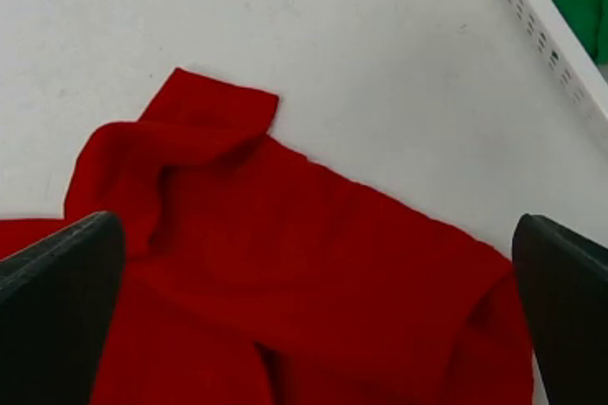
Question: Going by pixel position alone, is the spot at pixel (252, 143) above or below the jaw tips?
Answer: above

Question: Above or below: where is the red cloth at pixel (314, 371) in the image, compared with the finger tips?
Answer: below

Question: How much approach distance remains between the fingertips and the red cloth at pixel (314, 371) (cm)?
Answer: 3.8 cm

